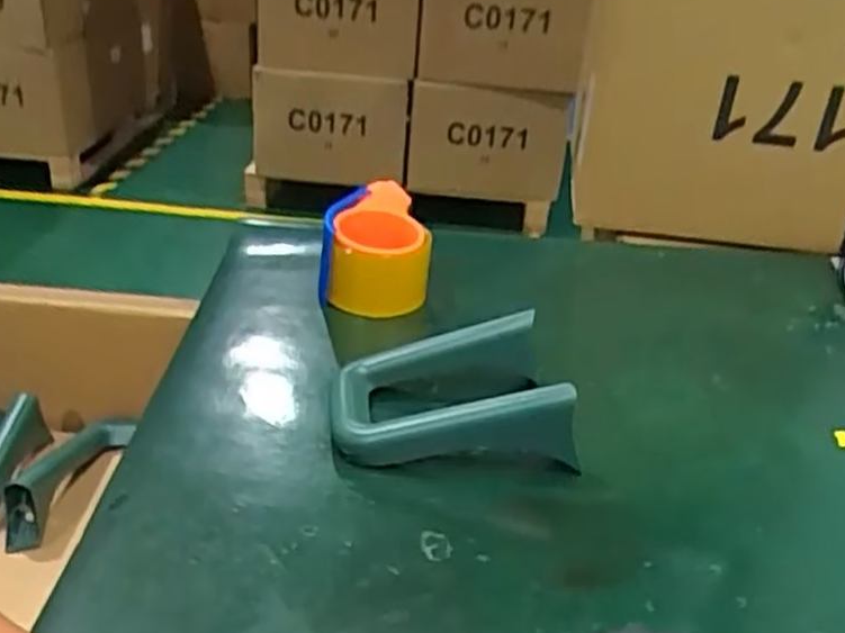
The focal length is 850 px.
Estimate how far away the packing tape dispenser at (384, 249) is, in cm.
77.5
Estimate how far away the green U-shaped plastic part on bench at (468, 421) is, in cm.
59.1
